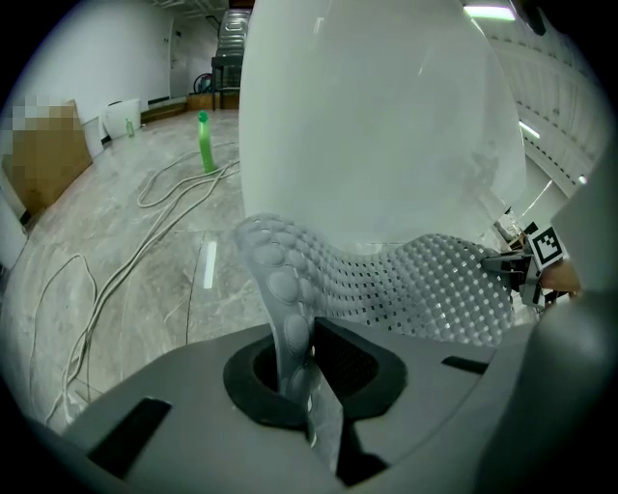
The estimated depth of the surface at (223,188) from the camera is 43 centimeters.
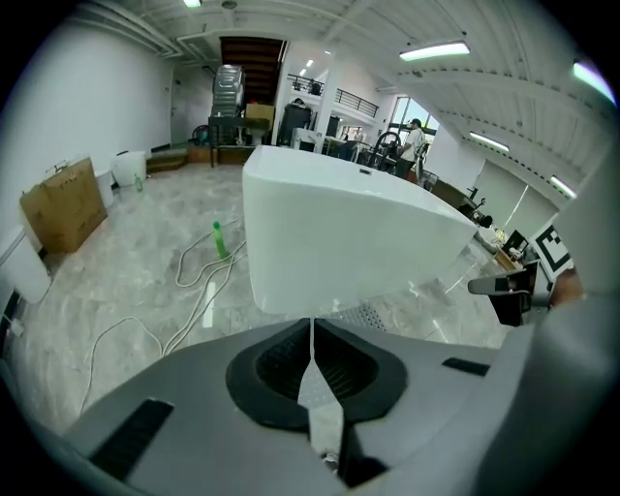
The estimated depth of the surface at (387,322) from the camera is 69 centimeters.
